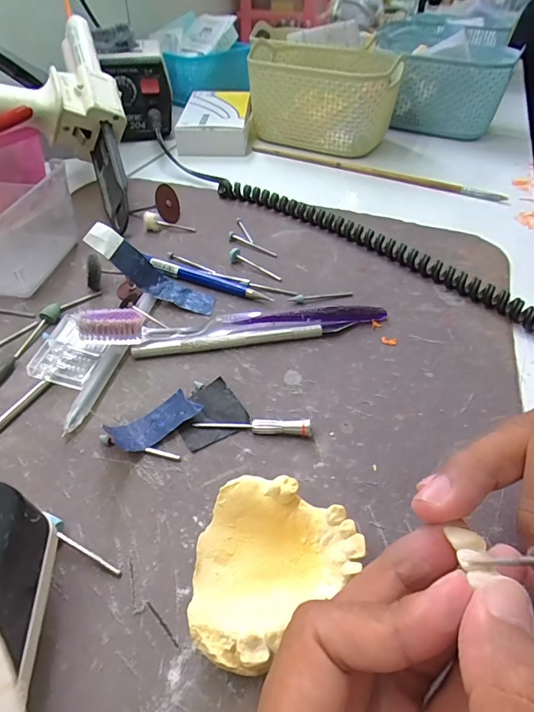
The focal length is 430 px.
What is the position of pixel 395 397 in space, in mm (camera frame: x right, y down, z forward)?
(71, 23, 235)

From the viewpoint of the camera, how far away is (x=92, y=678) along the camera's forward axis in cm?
14.5

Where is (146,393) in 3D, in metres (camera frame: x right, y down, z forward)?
(-0.066, 0.021, 0.235)

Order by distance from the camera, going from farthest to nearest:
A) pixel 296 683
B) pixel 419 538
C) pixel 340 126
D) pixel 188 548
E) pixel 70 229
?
pixel 340 126
pixel 70 229
pixel 188 548
pixel 419 538
pixel 296 683

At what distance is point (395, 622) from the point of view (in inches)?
4.09

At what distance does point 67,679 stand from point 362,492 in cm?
13.1

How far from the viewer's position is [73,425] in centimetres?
21.3

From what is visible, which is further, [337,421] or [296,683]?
[337,421]

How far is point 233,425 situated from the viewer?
21.7 cm

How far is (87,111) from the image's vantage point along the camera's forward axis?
35.9 cm

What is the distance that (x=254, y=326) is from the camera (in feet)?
0.864

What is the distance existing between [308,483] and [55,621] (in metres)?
0.112

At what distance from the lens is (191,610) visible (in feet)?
0.478

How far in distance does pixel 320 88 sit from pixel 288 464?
0.403 meters

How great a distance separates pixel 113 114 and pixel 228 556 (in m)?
0.372

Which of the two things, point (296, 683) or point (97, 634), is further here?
point (97, 634)

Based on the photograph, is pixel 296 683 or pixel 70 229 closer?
pixel 296 683

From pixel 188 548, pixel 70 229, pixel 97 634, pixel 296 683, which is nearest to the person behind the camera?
pixel 296 683

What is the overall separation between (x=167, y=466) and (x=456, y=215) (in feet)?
1.278

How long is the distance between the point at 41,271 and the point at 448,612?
305 millimetres

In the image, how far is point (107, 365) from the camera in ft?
0.786

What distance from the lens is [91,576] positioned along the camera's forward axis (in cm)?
16.8

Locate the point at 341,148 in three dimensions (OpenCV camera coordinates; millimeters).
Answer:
(83, -231, 475)
